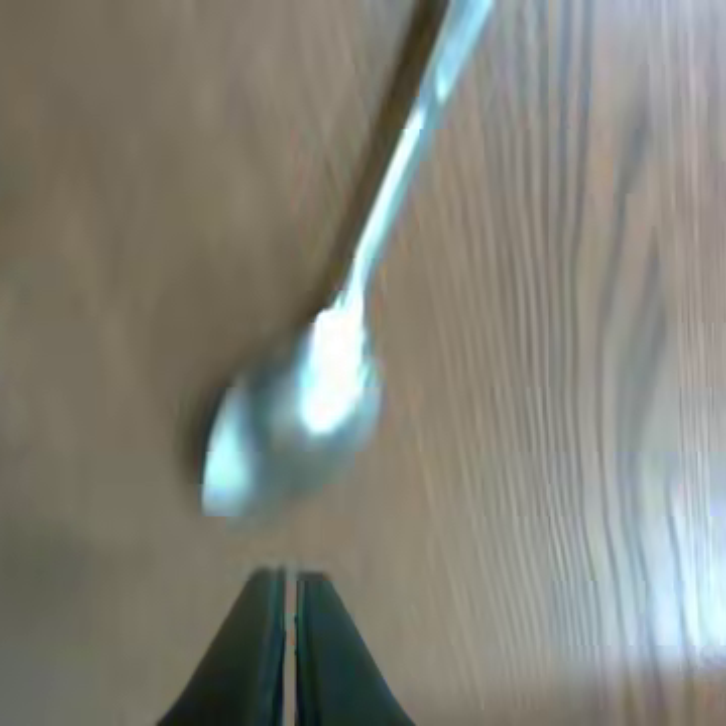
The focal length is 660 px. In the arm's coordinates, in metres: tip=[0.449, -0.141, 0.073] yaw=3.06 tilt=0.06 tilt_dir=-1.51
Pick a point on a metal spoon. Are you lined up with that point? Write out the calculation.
Metal spoon: at (291, 412)
Spot straight below the gripper: (288, 383)
Error right in the picture ≈ 0.001 m
Error up in the picture ≈ -0.008 m
Picture right, in the arm's axes = (cos(yaw), sin(yaw)) = (cos(3.06), sin(3.06)) = (-0.997, 0.082)
Picture up, in the arm's axes = (-sin(yaw), cos(yaw)) = (-0.082, -0.997)
Move = error right * picture right + error up * picture up = 0.001 * (-0.997, 0.082) + (-0.008) * (-0.082, -0.997) = (0.000, 0.008) m
Target = tip + move = (0.449, -0.141) + (0.000, 0.008) = (0.449, -0.133) m
Length of the move = sqrt(0.000^2 + 0.008^2) = 0.008 m
Lined up (within 0.02 m)? 0.008 < 0.02, so yes
